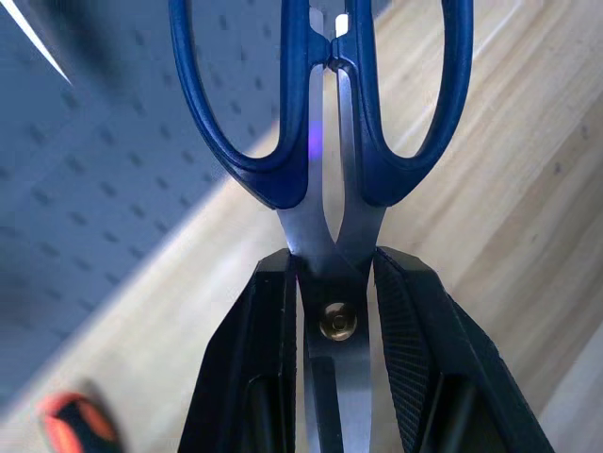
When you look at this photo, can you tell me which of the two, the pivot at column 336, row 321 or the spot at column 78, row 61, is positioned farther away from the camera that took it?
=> the spot at column 78, row 61
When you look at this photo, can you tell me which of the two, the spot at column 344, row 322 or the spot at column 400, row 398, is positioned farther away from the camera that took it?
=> the spot at column 344, row 322
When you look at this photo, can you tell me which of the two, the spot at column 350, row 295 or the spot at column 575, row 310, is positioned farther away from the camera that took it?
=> the spot at column 575, row 310
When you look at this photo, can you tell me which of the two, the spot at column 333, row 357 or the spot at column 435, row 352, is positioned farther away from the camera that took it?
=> the spot at column 333, row 357
